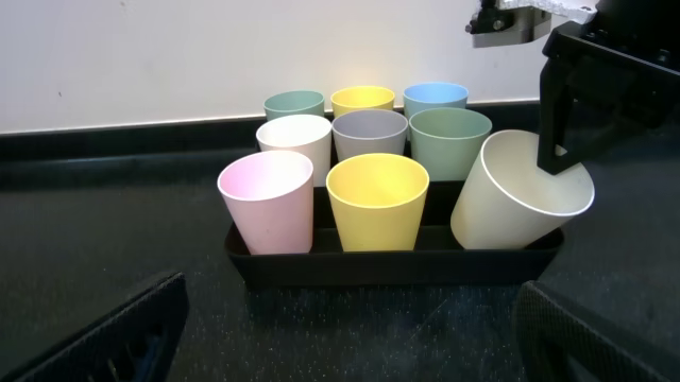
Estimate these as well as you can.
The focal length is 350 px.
(1) Depth of the white cup located at (x=510, y=207) from the viewer?
1. 14 centimetres
2. 61 centimetres
3. 38 centimetres
4. 23 centimetres
Solution: 4.
(2) How much distance lies between the counter located at (x=107, y=213) and the spot at pixel (x=491, y=221), point to point?
1. 27 centimetres
2. 60 centimetres
3. 40 centimetres
4. 88 centimetres
Solution: 3.
(3) Estimate depth: the tray located at (x=393, y=268).
1. 26 centimetres
2. 39 centimetres
Solution: 1.
